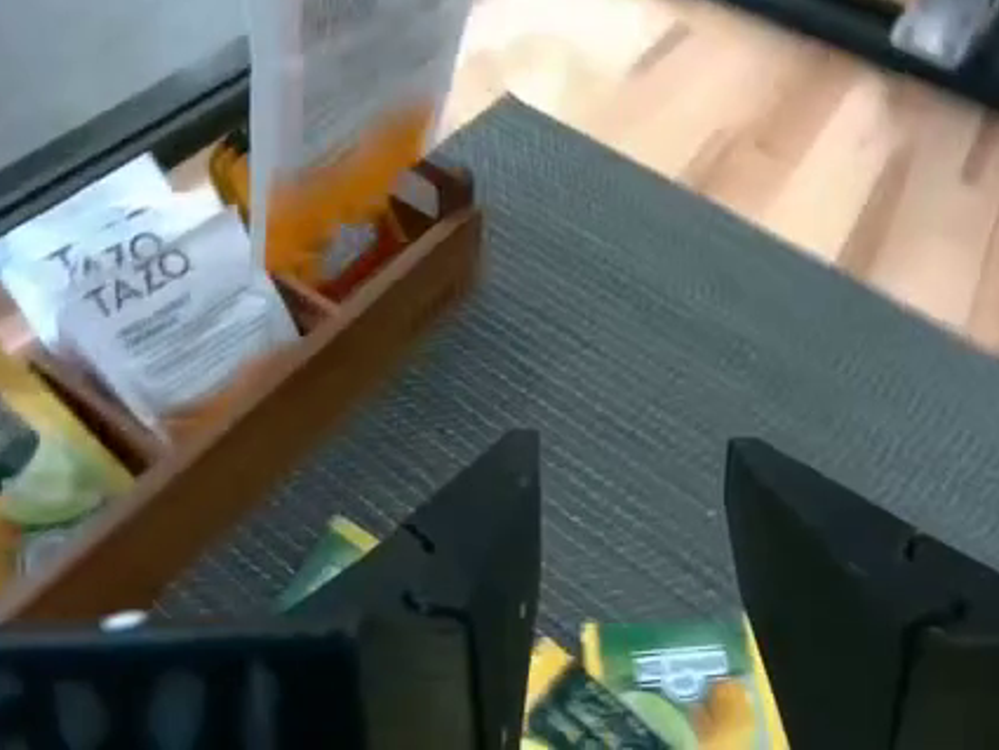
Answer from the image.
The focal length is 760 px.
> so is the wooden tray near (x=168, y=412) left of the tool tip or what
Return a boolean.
true
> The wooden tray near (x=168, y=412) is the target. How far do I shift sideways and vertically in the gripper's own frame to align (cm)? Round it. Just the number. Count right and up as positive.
(-15, -6)
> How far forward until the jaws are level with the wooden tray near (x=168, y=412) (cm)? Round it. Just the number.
14
